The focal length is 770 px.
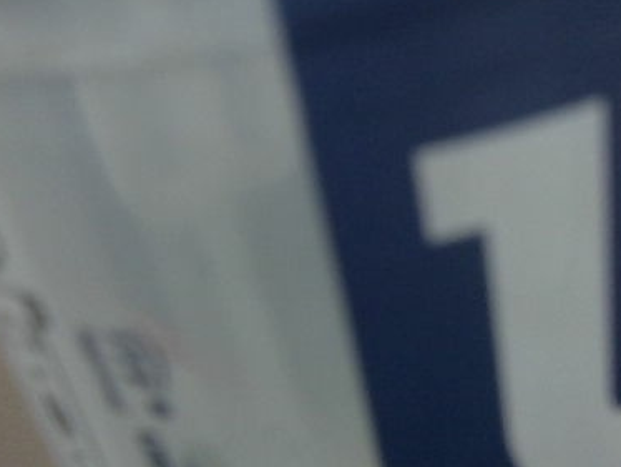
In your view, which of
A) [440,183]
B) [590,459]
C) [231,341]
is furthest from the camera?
[231,341]

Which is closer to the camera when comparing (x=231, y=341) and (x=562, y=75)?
(x=562, y=75)

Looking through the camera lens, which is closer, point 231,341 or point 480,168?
point 480,168

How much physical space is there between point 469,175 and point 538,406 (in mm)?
46

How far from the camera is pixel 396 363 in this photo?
13.1 cm

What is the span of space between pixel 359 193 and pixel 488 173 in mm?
23

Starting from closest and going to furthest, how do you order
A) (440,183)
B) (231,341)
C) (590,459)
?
(440,183), (590,459), (231,341)

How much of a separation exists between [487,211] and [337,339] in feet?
0.15

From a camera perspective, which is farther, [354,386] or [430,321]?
[354,386]

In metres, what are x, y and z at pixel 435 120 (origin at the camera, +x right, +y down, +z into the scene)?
(0.021, -0.019, 0.129)

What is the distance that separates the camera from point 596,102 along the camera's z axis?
150mm

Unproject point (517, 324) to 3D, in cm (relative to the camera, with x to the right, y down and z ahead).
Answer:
(3.7, 1.6, 13.5)

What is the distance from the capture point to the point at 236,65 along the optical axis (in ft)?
0.44

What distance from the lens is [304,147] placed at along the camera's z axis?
12.8 centimetres

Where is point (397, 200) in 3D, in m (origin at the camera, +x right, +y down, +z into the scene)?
(0.015, -0.006, 0.128)

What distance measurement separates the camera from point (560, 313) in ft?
0.45

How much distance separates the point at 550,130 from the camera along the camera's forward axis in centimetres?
13.7

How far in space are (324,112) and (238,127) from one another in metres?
0.04

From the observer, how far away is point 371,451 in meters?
0.14

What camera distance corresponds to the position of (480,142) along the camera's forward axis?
0.13 m

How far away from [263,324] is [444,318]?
0.06 meters

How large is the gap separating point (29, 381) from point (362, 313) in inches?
8.38

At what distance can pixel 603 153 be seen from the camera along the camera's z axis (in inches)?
5.71
